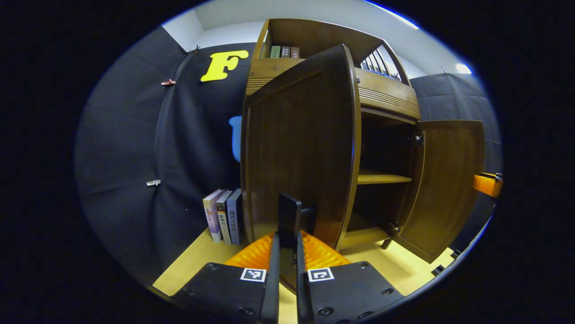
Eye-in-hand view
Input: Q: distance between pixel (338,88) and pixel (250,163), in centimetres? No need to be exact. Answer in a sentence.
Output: I'd say 27 cm.
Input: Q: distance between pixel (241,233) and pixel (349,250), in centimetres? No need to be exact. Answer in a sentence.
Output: I'd say 52 cm.
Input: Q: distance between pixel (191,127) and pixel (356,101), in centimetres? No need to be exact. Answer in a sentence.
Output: I'd say 87 cm.
